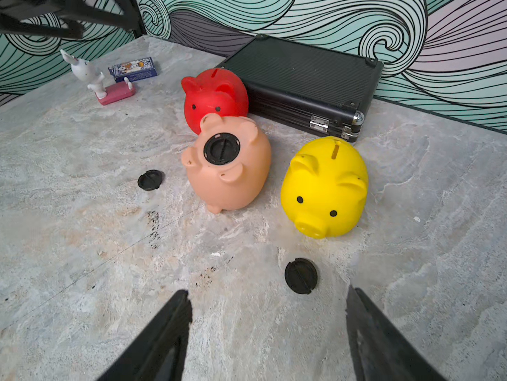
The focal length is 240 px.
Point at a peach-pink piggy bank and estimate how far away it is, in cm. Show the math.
Pixel: (226, 161)
Endpoints: (204, 201), (250, 119)
Apparent size = sqrt((250 - 204)^2 + (201 - 119)^2) = 94 px
True size: about 10.9 cm
Depth = focal length * true size / apparent size = 240 * 10.9 / 94 = 27.8 cm
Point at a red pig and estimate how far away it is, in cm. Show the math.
Pixel: (215, 91)
Endpoints: (184, 108), (245, 88)
Apparent size = sqrt((245 - 184)^2 + (108 - 88)^2) = 64 px
True size: about 10.2 cm
Depth = focal length * true size / apparent size = 240 * 10.2 / 64 = 38.2 cm
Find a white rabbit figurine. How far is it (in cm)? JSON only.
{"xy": [84, 70], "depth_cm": 44.7}
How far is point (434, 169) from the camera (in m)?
0.39
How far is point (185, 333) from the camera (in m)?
0.09
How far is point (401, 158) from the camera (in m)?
0.40
